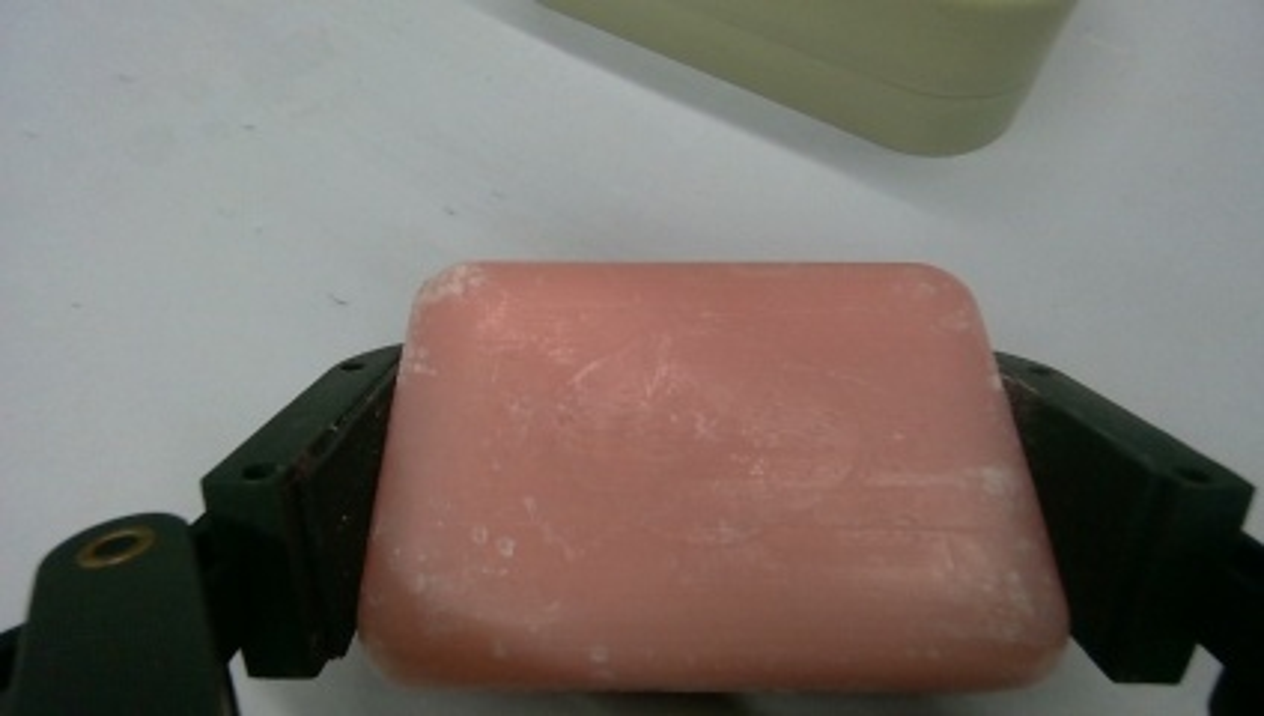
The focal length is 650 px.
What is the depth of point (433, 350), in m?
0.08
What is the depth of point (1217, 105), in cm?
13.6
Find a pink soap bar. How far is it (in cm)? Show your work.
Location: (708, 499)
Opposite edges: (383, 475), (1030, 480)
Size in the image = √((1030 - 383)² + (480 - 475)²) = 647 px
True size ≈ 7.2 cm
Distance = focal length × true size / size in the image = 650 × 7.2 / 647 = 7.2 cm
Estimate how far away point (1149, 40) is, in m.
0.14
